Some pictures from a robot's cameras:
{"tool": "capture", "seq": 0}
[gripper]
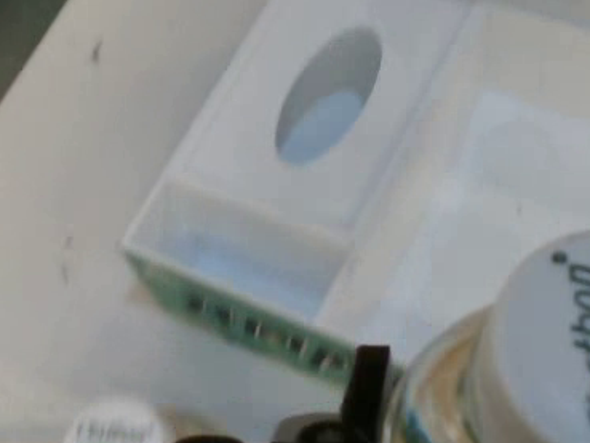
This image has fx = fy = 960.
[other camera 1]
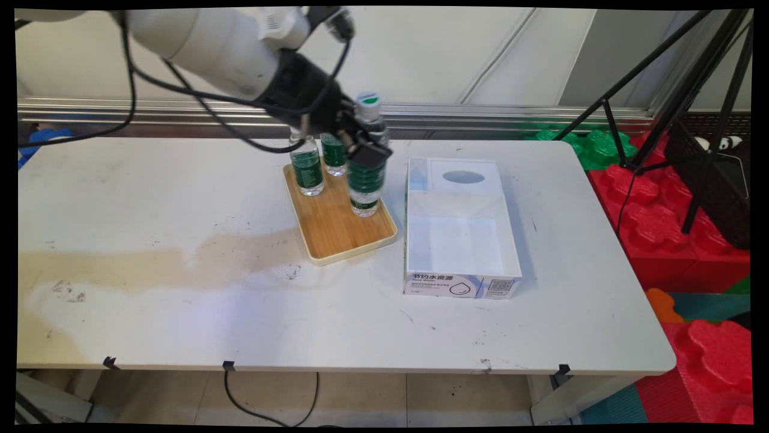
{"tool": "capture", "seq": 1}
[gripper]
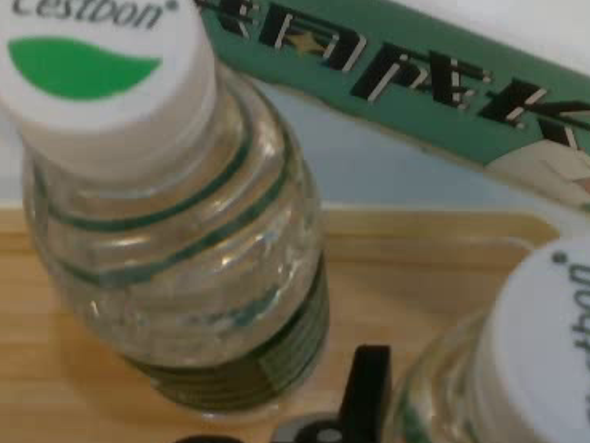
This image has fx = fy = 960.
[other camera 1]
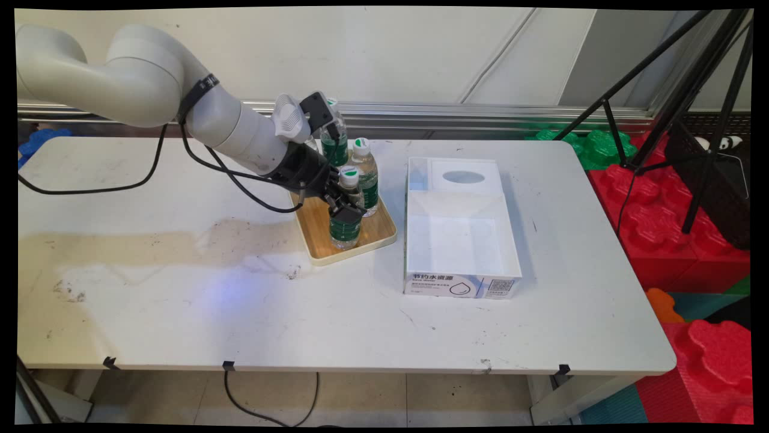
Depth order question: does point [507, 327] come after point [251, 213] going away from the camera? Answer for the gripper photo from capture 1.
no
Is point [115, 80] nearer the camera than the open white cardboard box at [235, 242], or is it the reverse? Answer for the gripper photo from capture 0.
the open white cardboard box at [235, 242]
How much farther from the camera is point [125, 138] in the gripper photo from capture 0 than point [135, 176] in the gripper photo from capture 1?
0.436 m
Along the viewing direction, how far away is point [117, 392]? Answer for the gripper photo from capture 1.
0.315 m
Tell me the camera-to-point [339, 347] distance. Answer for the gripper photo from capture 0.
0.431 m
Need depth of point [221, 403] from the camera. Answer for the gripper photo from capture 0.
0.499 m
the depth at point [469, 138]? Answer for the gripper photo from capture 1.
0.320 m
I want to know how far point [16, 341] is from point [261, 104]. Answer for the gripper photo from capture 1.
0.178 m
